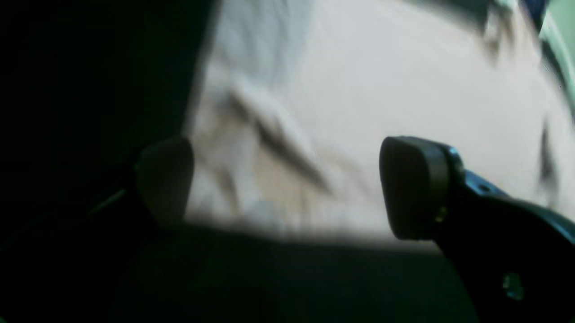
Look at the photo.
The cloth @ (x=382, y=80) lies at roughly 27 cm from the camera.
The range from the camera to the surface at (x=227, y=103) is 20 cm.
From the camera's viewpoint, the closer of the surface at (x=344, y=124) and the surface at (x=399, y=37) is the surface at (x=344, y=124).
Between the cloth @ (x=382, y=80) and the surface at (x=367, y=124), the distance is 6 cm.
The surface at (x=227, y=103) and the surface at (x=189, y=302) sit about 15 cm from each other.
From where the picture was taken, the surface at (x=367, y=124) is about 24 cm away.
